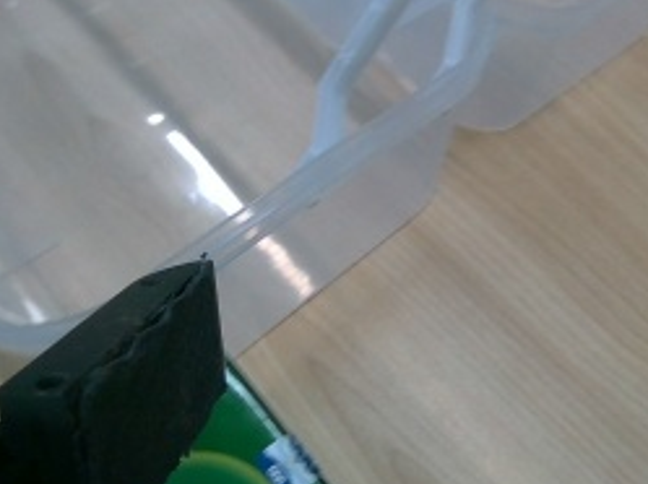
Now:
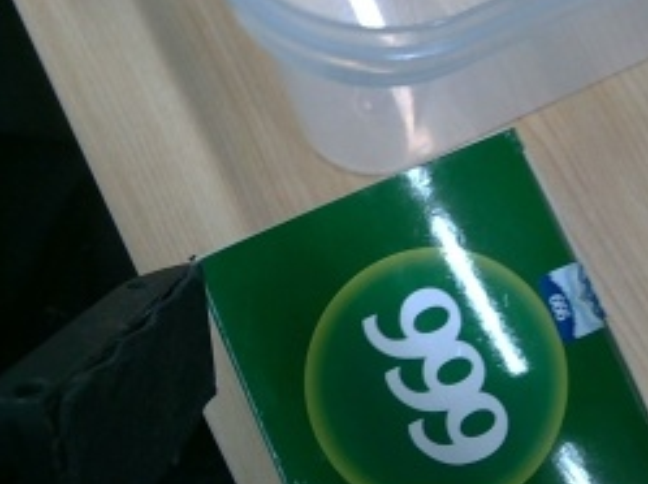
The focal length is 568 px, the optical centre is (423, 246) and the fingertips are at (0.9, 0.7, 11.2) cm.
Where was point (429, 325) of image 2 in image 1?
out of view
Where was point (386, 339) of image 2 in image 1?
out of view
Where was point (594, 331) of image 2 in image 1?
out of view
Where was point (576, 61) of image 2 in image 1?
[326, 251]
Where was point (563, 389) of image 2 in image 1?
out of view
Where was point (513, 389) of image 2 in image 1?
out of view
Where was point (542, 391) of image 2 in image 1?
out of view
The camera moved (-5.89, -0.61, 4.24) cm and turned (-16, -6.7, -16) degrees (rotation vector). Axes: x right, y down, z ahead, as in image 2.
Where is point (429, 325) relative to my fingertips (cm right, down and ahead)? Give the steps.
In image 1: out of view, so can't triangulate
Depth: about 11.8 cm
Right of the camera = (x - centre x) * depth / focal length = (429 - 423) * 11.8 / 568 = 0.1 cm
Down from the camera = (y - centre y) * depth / focal length = (325 - 246) * 11.8 / 568 = 1.6 cm
From the fingertips = (right, down, depth) - fingertips = (0.1, 1.6, 11.8) - (0.9, 0.7, 11.2) = (-0.8, 0.9, 0.6) cm
Between the fingers? maybe
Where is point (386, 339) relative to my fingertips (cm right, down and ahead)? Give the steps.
In image 1: out of view, so can't triangulate
Depth: about 11.8 cm
Right of the camera = (x - centre x) * depth / focal length = (386 - 423) * 11.8 / 568 = -0.8 cm
Down from the camera = (y - centre y) * depth / focal length = (339 - 246) * 11.8 / 568 = 1.9 cm
From the fingertips = (right, down, depth) - fingertips = (-0.8, 1.9, 11.8) - (0.9, 0.7, 11.2) = (-1.7, 1.2, 0.6) cm
Between the fingers? maybe
